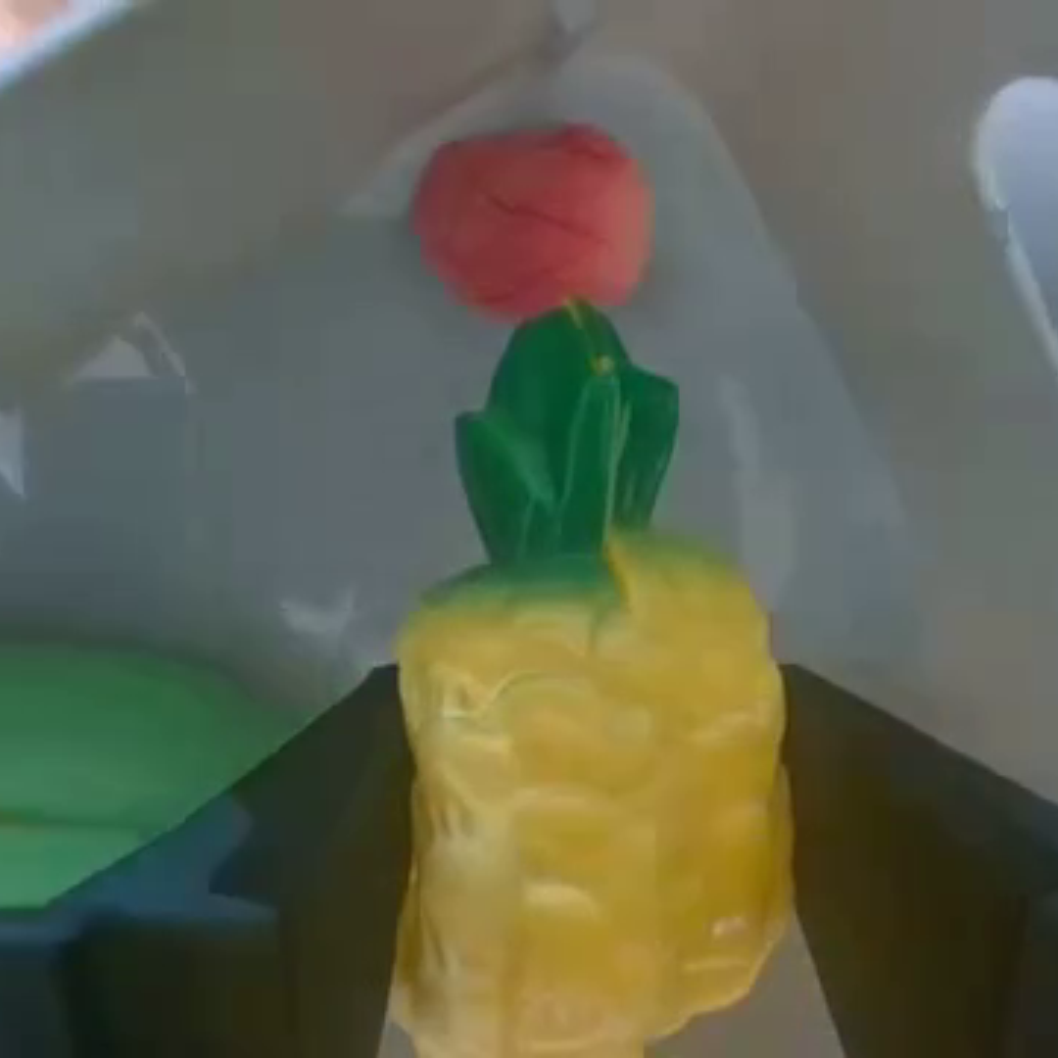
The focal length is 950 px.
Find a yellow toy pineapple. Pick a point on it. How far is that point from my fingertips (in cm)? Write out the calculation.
Where the fingertips would meet: pixel (599, 697), depth ~ 10.9 cm
Yellow toy pineapple: pixel (595, 909), depth ~ 8.4 cm
Ahead = object depth - fingertip depth = 8.4 - 10.9 = -2.5 cm
Right of the fingertips ~ -0.3 cm
Down from the fingertips ~ 1.5 cm
Distance = sqrt(ahead**2 + right**2 + down**2) = sqrt((-2.5)**2 + (-0.3)**2 + 1.5**2) = 2.9 cm
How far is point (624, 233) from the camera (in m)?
0.135
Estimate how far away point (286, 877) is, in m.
0.061
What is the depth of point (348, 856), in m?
0.072
